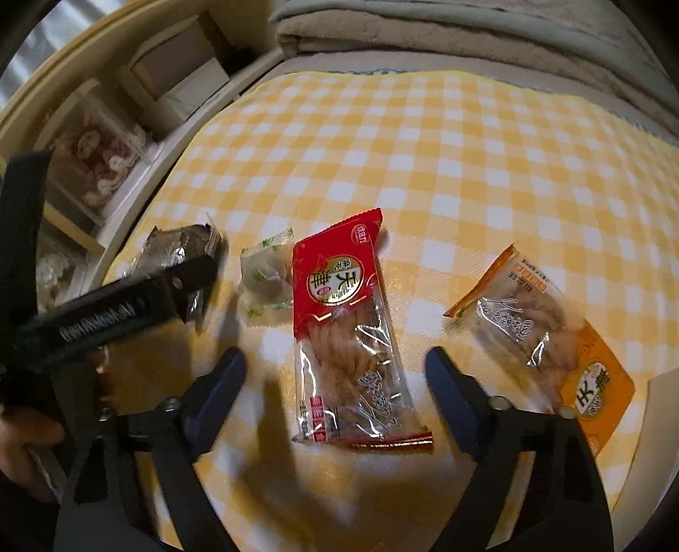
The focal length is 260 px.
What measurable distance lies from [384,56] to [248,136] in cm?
29.8

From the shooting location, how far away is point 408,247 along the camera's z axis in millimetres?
139

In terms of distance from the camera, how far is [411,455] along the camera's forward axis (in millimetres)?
94

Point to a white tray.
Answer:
(662, 425)

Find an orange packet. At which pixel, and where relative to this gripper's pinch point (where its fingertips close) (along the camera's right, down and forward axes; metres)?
[543,336], offset (0.085, -0.013, -0.048)

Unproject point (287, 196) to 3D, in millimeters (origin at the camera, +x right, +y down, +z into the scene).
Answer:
(-34, -59, 183)

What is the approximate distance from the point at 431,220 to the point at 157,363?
8.22 inches

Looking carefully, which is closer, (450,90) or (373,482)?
(373,482)

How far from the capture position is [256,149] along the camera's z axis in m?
0.219

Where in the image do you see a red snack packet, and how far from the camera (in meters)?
(352, 336), 0.109 meters

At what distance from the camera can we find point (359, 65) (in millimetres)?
313

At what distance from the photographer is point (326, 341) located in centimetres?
11.1

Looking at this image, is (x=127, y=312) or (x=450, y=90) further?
(x=450, y=90)

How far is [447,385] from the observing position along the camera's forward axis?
3.32 inches

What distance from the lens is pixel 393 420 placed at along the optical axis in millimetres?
95

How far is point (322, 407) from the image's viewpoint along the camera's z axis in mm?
100

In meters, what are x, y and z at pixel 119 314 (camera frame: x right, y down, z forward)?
(-0.088, 0.015, 0.080)

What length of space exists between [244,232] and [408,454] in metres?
0.170

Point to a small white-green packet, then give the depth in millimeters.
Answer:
(265, 276), 141 millimeters

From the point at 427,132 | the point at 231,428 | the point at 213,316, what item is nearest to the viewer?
the point at 231,428

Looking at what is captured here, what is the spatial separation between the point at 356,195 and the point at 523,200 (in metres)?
0.112
